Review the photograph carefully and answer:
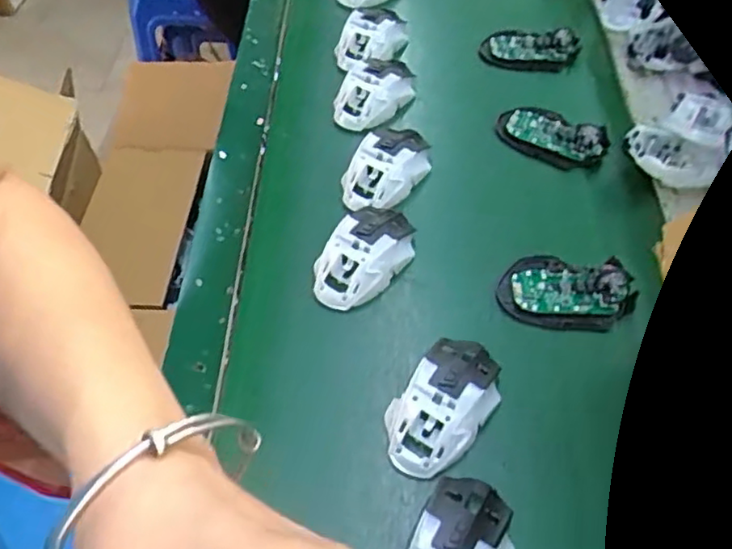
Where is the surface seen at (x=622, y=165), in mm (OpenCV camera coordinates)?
(258, -109, 639)

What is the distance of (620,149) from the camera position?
637 millimetres

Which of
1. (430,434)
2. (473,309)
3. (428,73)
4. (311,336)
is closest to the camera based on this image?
(430,434)

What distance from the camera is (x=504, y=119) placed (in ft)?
2.261

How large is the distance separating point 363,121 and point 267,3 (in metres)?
0.271

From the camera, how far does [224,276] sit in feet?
1.874

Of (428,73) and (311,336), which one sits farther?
(428,73)

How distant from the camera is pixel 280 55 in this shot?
783 millimetres

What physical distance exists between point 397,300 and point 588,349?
0.169m

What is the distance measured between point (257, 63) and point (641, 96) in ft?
1.464

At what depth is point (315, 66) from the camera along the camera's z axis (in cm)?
77.1

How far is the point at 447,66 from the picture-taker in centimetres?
73.3

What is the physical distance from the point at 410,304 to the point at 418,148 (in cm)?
17.6

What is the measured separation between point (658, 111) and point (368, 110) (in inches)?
12.28

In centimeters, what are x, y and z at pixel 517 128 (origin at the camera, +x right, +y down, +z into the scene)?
(16.1, -15.5, 67.5)

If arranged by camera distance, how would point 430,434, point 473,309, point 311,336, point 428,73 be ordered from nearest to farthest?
point 430,434 → point 473,309 → point 311,336 → point 428,73

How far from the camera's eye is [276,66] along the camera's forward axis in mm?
772

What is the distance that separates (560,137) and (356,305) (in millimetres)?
291

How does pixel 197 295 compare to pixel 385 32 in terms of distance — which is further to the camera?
pixel 385 32

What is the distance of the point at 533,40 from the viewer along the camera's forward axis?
0.756m

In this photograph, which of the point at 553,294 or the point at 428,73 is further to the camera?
the point at 428,73

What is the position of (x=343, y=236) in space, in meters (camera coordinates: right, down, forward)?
(-0.020, -0.033, 0.562)

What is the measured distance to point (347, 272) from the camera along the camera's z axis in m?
0.558
